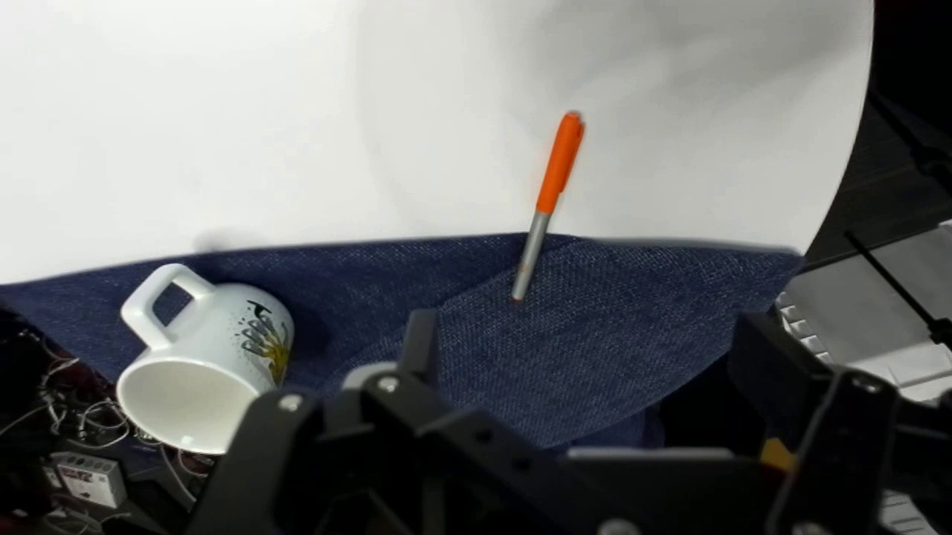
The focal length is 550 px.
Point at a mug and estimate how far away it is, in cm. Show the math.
Pixel: (224, 342)
Edge pixels: (171, 447), (220, 284)
Apparent size = √((220 − 171)² + (447 − 284)²) = 170 px
True size ≈ 11.1 cm
Depth = focal length × true size ÷ apparent size = 550 × 11.1 ÷ 170 = 35.9 cm
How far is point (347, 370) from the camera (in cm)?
42.4
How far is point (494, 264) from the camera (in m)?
0.383
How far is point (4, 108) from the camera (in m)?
0.319
